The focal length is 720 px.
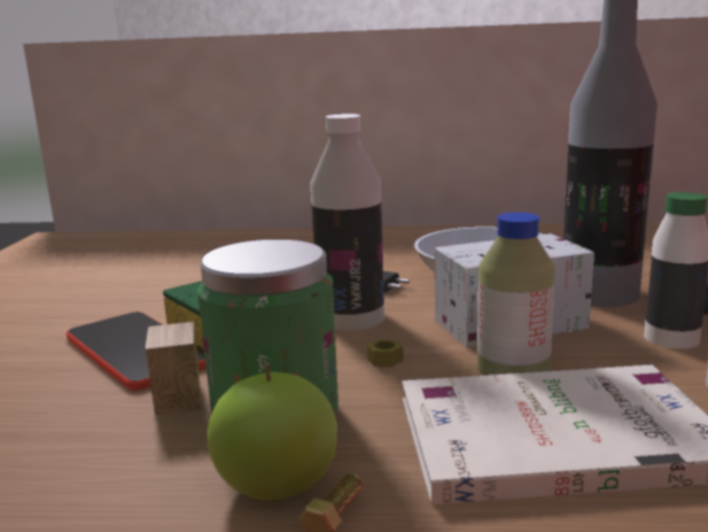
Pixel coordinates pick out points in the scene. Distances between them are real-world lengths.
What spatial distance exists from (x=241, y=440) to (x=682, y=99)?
34.77 inches

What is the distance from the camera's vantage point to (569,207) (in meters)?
0.688

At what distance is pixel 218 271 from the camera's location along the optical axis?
0.442 metres

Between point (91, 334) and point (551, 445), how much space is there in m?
0.417

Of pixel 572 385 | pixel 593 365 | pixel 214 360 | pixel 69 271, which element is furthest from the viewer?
pixel 69 271

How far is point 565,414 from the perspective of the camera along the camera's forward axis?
0.462 metres

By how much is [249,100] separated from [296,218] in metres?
0.188

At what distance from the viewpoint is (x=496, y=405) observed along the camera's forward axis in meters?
0.477

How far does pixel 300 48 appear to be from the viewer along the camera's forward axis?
103.7 centimetres

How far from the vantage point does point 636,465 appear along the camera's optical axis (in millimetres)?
403

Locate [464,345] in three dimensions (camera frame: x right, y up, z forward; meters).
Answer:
(0.093, -0.067, 0.608)

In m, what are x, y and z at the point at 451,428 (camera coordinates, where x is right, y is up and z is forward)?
(0.061, -0.102, 0.451)

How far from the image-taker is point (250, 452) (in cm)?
37.8

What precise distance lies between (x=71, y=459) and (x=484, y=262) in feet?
1.031

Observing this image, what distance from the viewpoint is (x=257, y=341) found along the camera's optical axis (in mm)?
441

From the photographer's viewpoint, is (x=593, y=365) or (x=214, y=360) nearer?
(x=214, y=360)
